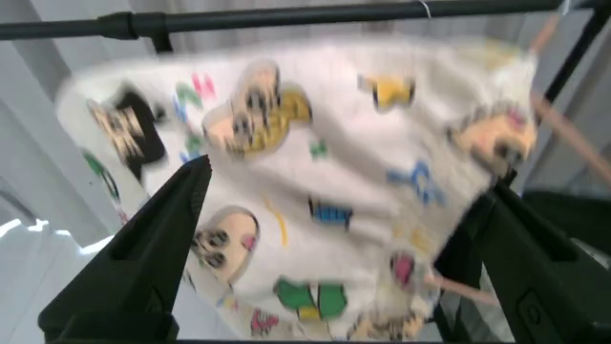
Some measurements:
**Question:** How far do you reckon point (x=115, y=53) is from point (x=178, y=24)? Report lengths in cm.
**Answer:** 60.2 cm.

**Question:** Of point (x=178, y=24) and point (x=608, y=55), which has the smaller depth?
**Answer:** Point (x=178, y=24).

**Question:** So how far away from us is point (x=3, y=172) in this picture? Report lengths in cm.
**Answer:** 117.1 cm.

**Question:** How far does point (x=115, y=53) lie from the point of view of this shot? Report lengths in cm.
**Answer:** 88.9 cm.

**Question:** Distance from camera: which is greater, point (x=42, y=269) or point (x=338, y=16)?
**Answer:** Point (x=42, y=269).

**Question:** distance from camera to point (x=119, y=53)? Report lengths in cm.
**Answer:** 89.0 cm.

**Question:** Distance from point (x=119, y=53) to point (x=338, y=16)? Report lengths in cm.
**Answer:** 74.1 cm.

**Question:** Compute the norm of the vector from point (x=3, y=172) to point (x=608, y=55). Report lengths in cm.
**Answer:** 226.7 cm.

